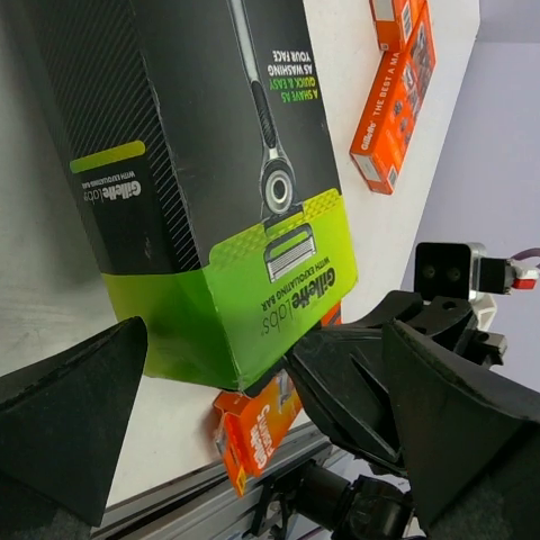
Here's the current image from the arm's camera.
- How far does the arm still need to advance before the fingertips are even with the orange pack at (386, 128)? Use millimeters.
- 303 mm
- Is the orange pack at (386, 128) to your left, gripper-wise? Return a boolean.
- false
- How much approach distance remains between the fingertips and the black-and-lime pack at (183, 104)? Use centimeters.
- 3.7 cm
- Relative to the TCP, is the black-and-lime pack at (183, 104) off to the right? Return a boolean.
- false
